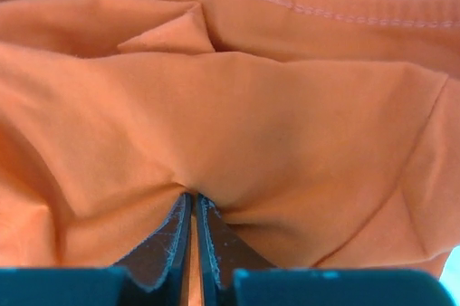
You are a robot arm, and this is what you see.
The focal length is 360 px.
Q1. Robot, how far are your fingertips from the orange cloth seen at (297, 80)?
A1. Approx. 6.4 centimetres.

